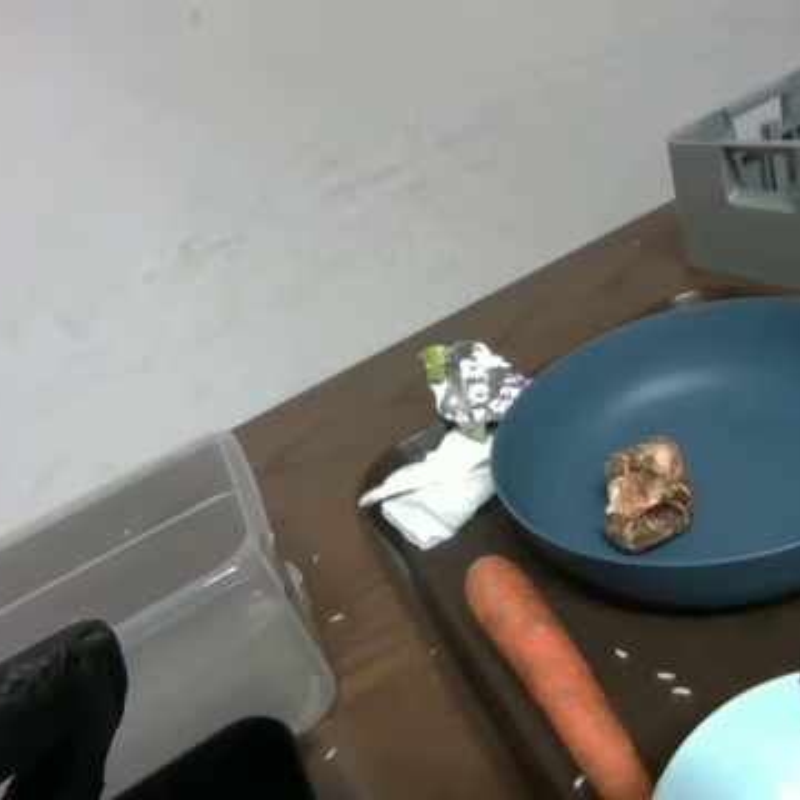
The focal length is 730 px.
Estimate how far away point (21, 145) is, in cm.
49.0
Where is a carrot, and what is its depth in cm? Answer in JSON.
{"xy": [552, 667], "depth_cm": 27.1}
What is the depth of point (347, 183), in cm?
58.8
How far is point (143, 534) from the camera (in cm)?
36.2
